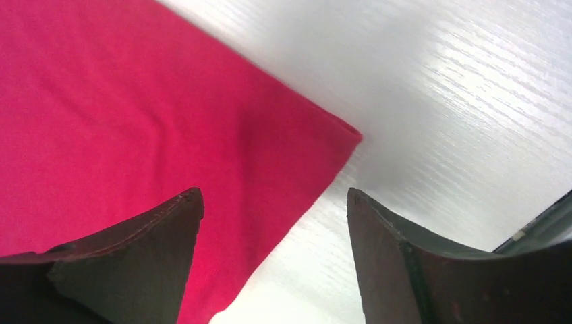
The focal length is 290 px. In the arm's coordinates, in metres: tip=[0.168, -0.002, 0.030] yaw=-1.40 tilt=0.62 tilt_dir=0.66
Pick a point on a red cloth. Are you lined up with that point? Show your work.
Red cloth: pixel (144, 116)
Where the gripper would land if lowered straight down: (285, 179)
Gap right in the picture ≈ -0.096 m
Gap up in the picture ≈ 0.032 m
Picture right, in the arm's axes = (cos(yaw), sin(yaw)) = (cos(-1.40), sin(-1.40)) = (0.170, -0.985)
Picture up, in the arm's axes = (-sin(yaw), cos(yaw)) = (0.985, 0.170)
Move = gap right × picture right + gap up × picture up = -0.096 × (0.170, -0.985) + 0.032 × (0.985, 0.170) = (0.015, 0.100) m
Goal = tip + move = (0.168, -0.002) + (0.015, 0.100) = (0.183, 0.098) m
Distance to move = √(0.015² + 0.100²) = 0.101 m
Lined up (within 0.02 m)? 0.101 ≥ 0.02, so no
